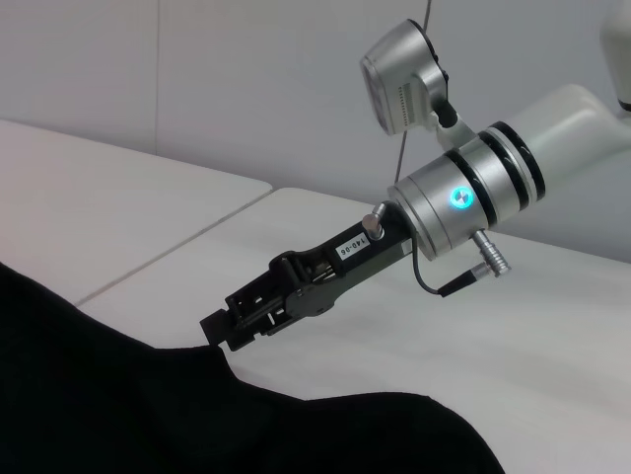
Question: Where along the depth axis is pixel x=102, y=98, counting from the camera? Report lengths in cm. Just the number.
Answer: 93.4

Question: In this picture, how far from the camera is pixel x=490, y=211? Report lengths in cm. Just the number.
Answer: 37.4

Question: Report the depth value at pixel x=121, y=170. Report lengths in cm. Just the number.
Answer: 83.2

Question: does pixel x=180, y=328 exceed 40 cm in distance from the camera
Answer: Yep

